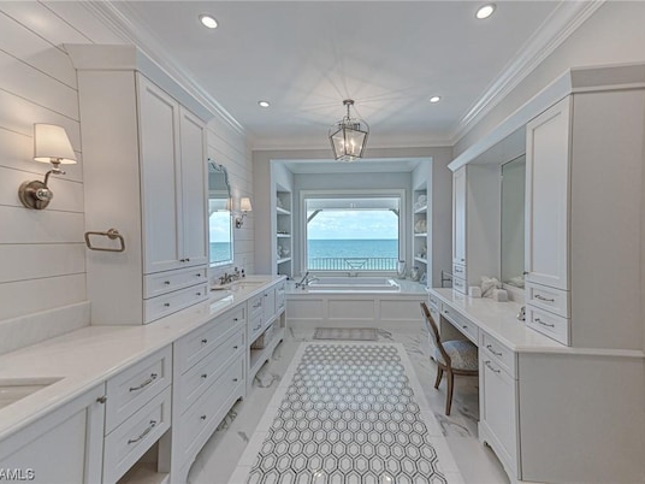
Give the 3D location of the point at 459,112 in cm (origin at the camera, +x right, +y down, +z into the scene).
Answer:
(163, -153, 344)

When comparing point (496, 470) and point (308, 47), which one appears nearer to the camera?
point (496, 470)

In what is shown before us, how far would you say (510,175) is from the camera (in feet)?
9.04

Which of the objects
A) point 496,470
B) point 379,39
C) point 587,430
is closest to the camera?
point 587,430

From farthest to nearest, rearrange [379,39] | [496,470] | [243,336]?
[243,336], [379,39], [496,470]

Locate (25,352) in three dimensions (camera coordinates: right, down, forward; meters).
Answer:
(-1.30, 0.49, 1.42)

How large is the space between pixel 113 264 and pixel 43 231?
34cm

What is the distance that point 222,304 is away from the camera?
2368mm

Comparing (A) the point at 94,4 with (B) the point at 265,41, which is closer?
(A) the point at 94,4

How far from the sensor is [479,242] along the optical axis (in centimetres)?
293

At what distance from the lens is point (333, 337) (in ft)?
13.5

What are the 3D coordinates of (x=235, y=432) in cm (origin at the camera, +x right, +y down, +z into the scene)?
(-61, 137, 221)

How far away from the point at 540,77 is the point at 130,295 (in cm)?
324

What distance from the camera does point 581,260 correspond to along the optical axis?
4.97 ft

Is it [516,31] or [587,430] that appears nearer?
[587,430]

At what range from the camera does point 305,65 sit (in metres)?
2.55

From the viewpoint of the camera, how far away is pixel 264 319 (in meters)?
3.21

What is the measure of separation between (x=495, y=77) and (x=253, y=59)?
2155mm

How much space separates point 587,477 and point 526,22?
277 centimetres

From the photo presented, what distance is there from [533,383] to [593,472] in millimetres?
532

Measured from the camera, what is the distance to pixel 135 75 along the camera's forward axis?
177cm

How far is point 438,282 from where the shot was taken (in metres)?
4.31

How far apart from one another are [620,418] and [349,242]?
503cm
